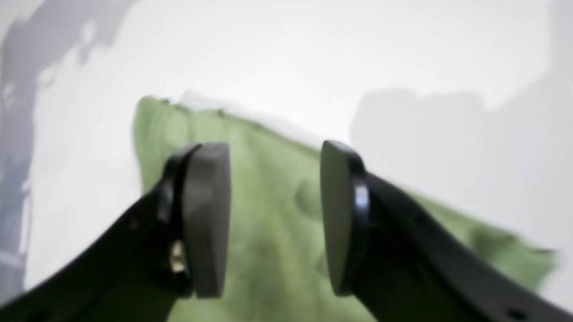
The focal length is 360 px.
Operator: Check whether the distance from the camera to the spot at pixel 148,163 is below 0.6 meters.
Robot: Yes.
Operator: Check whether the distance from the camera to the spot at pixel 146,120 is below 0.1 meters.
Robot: No.
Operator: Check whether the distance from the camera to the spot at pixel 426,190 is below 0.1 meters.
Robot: No.
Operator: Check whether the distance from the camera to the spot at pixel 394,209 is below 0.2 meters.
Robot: Yes.
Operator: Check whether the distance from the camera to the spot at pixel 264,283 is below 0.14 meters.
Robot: No.
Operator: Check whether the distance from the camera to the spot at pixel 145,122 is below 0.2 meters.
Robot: No.
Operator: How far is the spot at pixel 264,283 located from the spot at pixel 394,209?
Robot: 0.159 meters.
